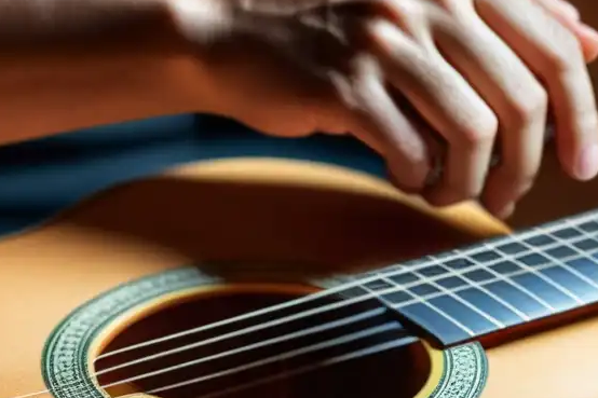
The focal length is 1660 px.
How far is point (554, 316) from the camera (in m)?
0.399
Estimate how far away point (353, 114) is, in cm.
42.2
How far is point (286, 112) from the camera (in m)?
0.437
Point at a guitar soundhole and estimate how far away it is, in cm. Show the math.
Position in the image: (268, 365)
Edge pixels: (92, 357), (430, 368)
Size in the image = √((430 − 92)² + (368 − 357)²) = 338 px
Actual size ≈ 8.5 cm
Depth = focal length × actual size ÷ size in the image = 1660 × 8.5 ÷ 338 = 41.7 cm
